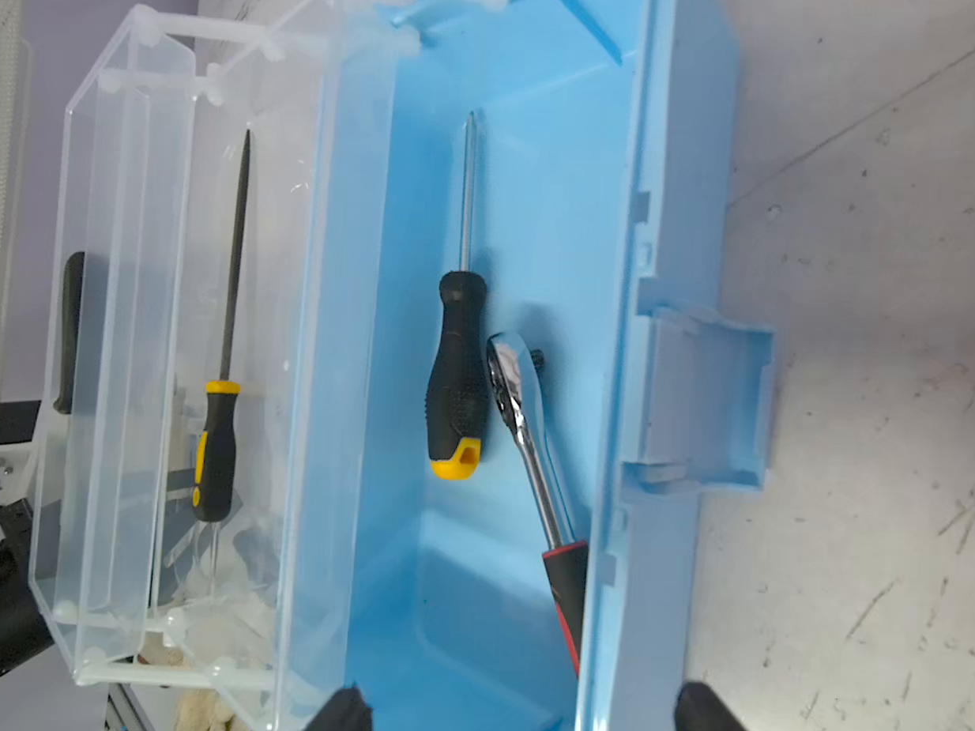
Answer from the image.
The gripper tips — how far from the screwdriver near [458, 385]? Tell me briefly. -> The screwdriver near [458, 385] sits 146 millimeters from the gripper's fingertips.
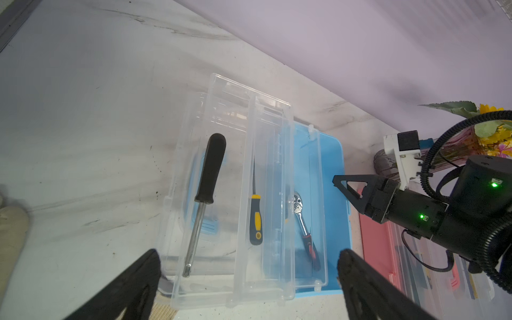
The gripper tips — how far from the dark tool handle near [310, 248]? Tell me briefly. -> The dark tool handle near [310, 248] sits 323 millimeters from the gripper's fingertips.
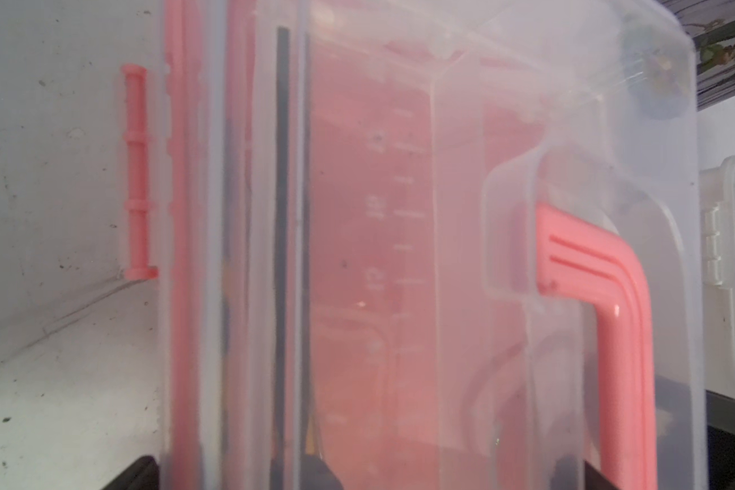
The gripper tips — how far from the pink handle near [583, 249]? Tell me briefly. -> The pink handle near [583, 249] sits 76 millimeters from the gripper's fingertips.
